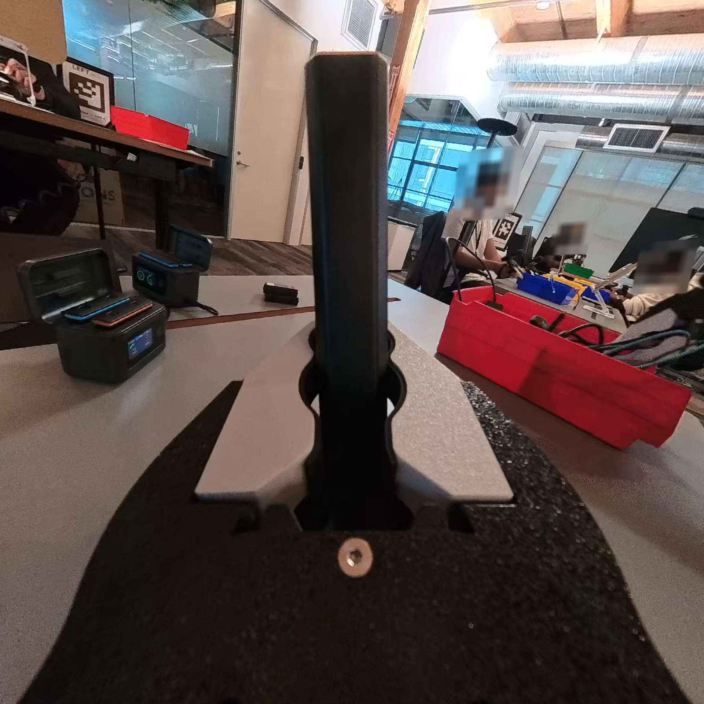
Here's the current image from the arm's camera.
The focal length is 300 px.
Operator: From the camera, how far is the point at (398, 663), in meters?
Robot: 0.039m
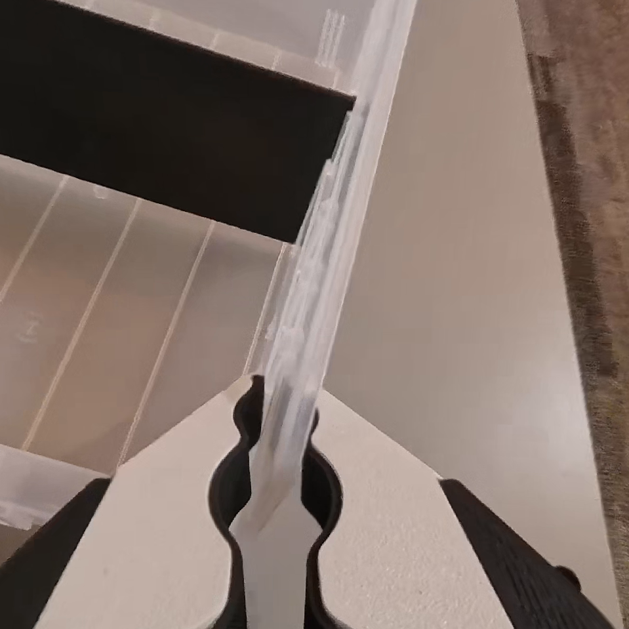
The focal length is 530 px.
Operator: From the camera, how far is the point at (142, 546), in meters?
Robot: 0.075m
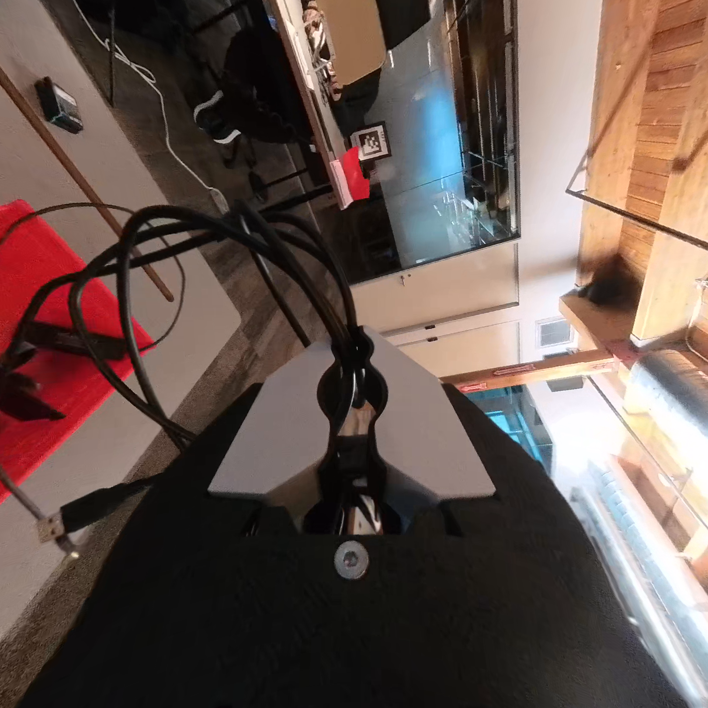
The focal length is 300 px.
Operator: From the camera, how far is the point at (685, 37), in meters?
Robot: 2.259m
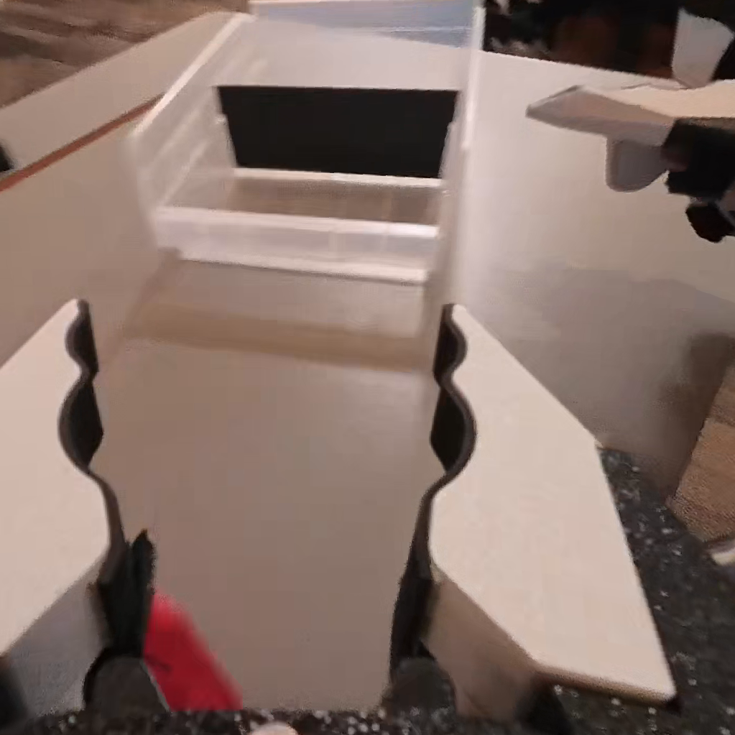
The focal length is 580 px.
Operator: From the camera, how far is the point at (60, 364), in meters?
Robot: 0.098m
